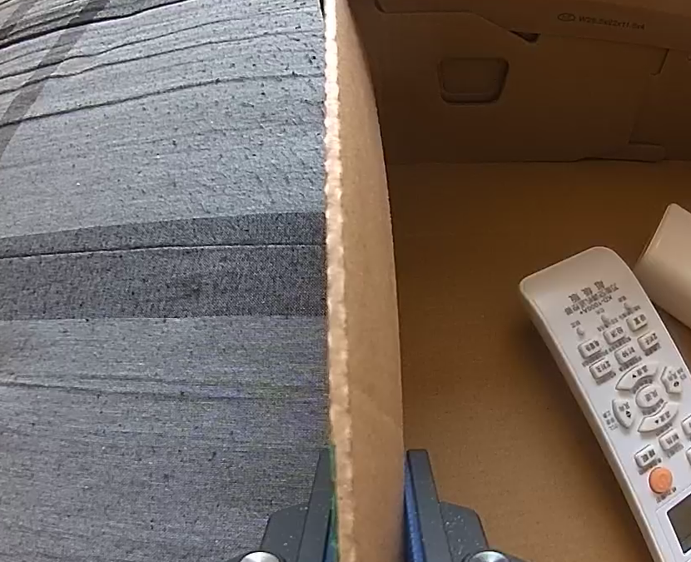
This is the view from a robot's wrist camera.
The range from the camera to point (4, 307) is 22.8 centimeters.
Comparing the white remote at (635, 409) with the grey plaid bedspread at (84, 176), the object at greater depth is the grey plaid bedspread.
Along the camera's viewing axis, point (337, 23) is 13.4 centimeters out.
Taking depth into account, the grey plaid bedspread at (84, 176) and the white remote at (635, 409) are 29.9 centimeters apart.
